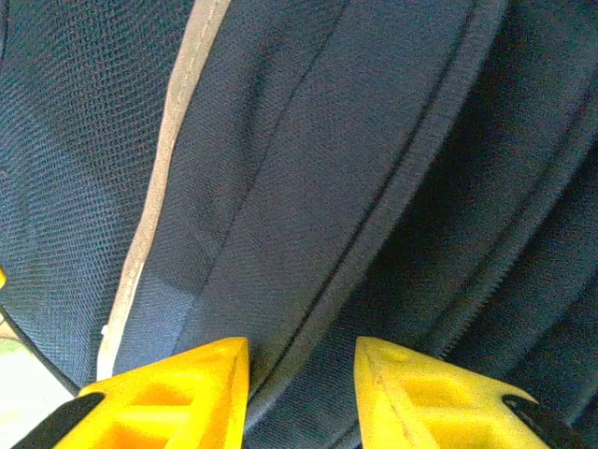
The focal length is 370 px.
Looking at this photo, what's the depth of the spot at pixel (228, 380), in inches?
2.8 inches
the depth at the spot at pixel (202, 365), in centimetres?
7.5 centimetres
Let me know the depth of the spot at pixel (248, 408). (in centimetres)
9.2 centimetres
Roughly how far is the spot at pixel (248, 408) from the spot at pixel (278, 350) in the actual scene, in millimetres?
19 millimetres
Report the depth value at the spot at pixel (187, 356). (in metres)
0.079 metres
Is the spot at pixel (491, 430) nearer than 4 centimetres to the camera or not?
no
